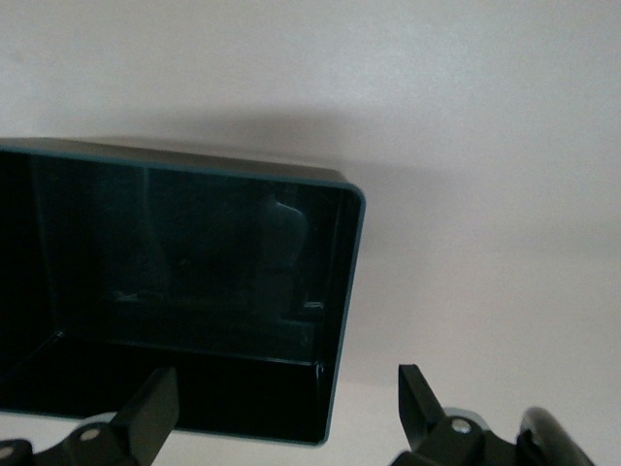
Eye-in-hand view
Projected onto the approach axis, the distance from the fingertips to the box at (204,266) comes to 24.1 cm.
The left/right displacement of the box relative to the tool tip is 10.3 cm to the left.
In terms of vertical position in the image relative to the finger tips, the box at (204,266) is further up.
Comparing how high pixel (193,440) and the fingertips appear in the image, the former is lower.
